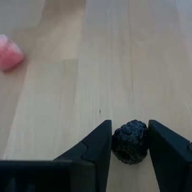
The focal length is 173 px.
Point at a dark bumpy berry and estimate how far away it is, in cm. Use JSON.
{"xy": [129, 141], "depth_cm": 9.8}
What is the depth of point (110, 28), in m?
0.163
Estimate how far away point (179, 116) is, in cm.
11.8
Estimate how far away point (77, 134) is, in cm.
12.0
